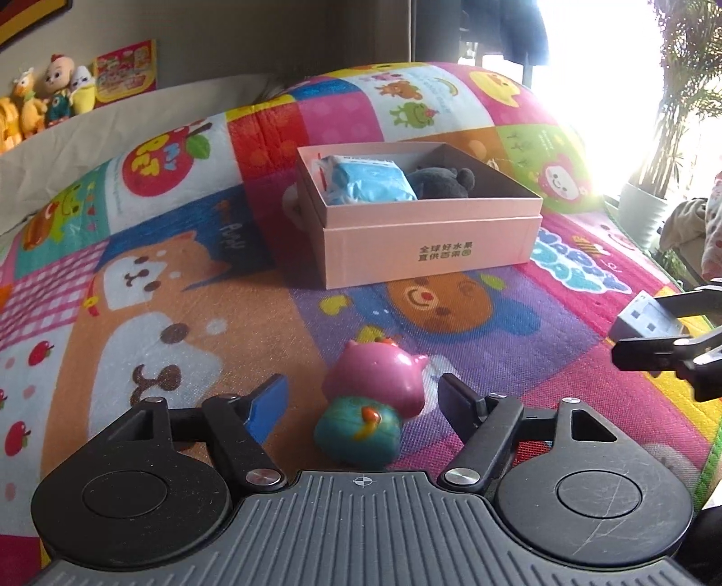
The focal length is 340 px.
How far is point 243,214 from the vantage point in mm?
384

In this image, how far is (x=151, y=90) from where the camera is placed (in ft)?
2.764

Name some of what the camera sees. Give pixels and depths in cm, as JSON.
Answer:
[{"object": "open pink box", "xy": [429, 244], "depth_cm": 25.9}, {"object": "dark plush", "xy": [442, 180], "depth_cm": 28.1}, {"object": "colourful play mat", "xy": [181, 316], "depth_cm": 23.3}, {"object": "blue packet", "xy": [370, 180], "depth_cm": 25.9}]

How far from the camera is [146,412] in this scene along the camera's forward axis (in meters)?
0.082

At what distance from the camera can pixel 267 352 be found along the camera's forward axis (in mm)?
208

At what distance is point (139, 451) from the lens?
2.38 inches

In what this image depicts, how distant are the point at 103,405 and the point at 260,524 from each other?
0.608ft

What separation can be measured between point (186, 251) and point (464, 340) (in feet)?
0.916

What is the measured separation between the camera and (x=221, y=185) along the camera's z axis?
39.7 centimetres

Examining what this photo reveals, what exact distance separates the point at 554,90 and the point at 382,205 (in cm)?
286.3

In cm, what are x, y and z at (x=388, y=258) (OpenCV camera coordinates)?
(2.0, -2.9, 25.8)

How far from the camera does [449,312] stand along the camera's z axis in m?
0.243

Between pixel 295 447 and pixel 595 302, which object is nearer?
pixel 295 447

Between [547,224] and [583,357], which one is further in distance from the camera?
[547,224]

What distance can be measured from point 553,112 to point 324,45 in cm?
87.0

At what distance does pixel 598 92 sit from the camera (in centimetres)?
165.8

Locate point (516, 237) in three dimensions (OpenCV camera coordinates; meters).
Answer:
(0.138, -0.053, 0.278)
